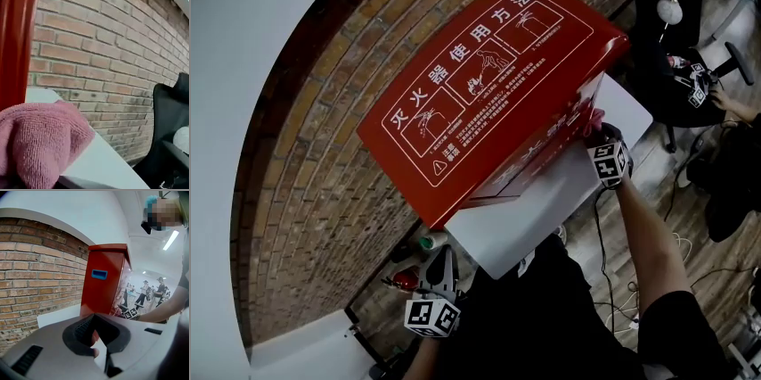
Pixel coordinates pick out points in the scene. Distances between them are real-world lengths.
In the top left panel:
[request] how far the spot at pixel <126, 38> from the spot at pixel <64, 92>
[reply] Approx. 43.2 cm.
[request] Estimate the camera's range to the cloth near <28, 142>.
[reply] Approx. 7.9 cm.
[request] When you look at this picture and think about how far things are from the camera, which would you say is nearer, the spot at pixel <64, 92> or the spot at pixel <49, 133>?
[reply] The spot at pixel <49, 133>.
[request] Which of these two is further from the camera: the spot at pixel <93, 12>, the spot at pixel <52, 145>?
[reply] The spot at pixel <93, 12>.
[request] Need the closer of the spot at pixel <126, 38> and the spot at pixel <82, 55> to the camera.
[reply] The spot at pixel <82, 55>.
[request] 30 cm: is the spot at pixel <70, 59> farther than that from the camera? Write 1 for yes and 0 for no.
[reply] 1
